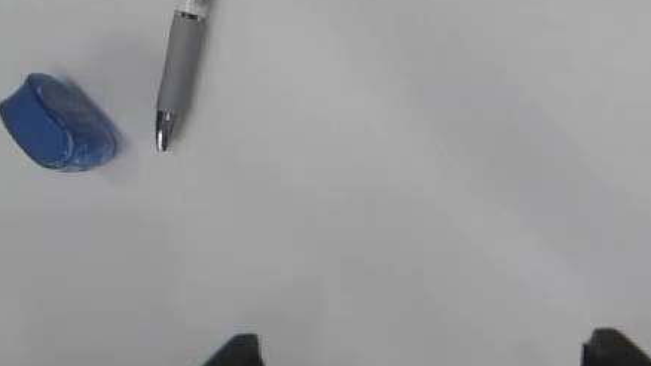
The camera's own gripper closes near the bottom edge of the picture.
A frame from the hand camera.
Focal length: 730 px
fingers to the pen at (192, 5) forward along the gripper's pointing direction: 20 centimetres
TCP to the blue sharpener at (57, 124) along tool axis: 16 centimetres
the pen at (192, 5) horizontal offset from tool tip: 9 centimetres to the left
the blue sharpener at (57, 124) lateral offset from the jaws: 13 centimetres to the left
